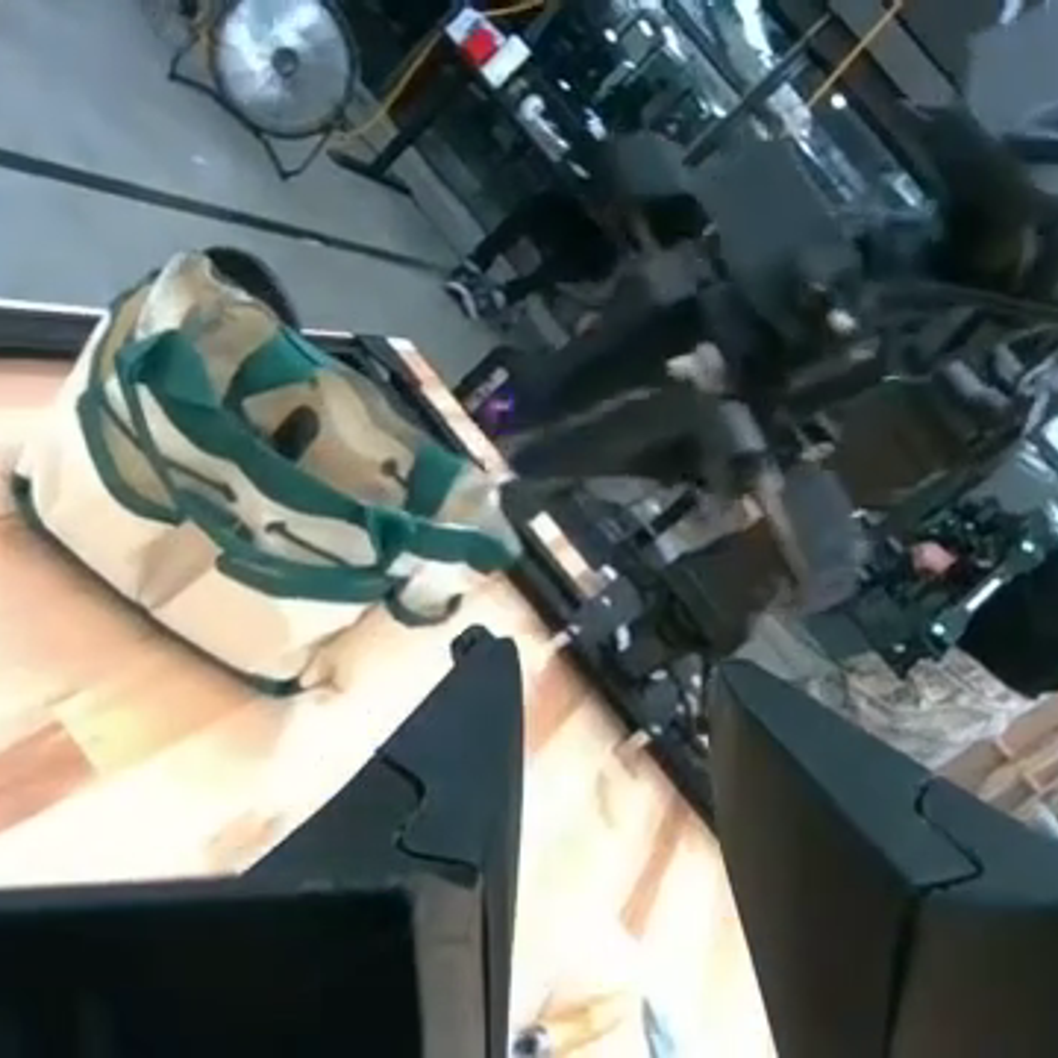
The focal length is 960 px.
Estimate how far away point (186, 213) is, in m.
2.818
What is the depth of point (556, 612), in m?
0.824
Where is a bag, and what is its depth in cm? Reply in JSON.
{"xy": [233, 480], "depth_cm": 38.7}
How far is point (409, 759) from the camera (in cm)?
7.7
